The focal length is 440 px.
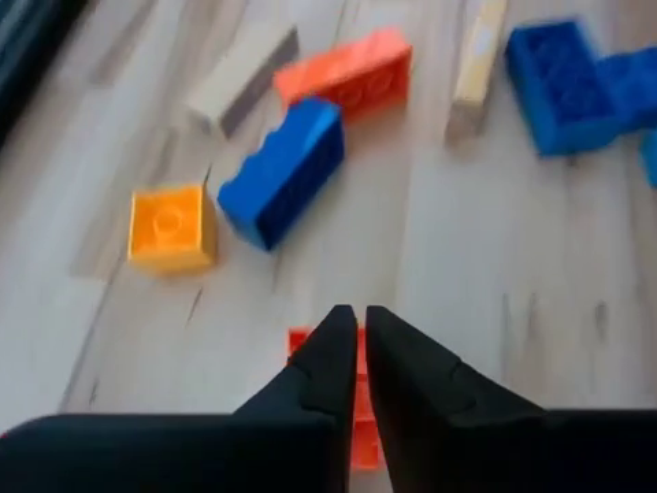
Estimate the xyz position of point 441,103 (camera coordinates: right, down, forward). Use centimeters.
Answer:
(5.9, -7.5, 23.3)

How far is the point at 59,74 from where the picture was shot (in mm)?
268

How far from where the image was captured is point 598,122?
198 millimetres

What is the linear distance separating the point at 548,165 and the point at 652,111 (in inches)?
1.95

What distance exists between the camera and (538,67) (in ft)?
0.692

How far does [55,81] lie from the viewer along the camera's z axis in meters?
0.266

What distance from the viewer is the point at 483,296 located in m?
0.187

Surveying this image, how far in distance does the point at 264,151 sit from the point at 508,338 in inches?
5.01

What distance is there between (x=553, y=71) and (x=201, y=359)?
0.676ft

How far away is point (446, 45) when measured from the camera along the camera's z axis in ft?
0.819

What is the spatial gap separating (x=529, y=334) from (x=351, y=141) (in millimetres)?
123

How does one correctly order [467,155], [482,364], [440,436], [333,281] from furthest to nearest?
[467,155], [333,281], [482,364], [440,436]

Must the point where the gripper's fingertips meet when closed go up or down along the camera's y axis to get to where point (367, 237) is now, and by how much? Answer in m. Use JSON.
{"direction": "up", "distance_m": 0.024}

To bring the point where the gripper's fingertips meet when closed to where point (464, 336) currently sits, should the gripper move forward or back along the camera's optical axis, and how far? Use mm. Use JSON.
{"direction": "forward", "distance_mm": 72}

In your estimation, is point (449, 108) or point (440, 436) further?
point (449, 108)

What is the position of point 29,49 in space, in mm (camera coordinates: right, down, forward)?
(-181, -119, 262)

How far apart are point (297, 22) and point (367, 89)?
0.086 metres

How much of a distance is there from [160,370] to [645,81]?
0.251 meters

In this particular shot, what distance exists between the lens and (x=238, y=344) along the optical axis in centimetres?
18.7

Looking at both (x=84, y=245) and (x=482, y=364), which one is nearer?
(x=482, y=364)

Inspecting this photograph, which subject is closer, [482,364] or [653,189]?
[482,364]

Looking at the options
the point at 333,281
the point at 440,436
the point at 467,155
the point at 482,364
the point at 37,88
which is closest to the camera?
the point at 440,436

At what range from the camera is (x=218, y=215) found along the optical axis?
0.704 ft

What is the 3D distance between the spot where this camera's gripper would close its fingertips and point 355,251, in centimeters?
9.3

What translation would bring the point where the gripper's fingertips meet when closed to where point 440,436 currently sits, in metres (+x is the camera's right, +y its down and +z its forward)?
(0.008, 0.005, -0.051)

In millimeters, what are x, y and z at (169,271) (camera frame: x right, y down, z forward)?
(-75, 12, 204)

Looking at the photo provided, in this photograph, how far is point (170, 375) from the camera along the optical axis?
18.4cm
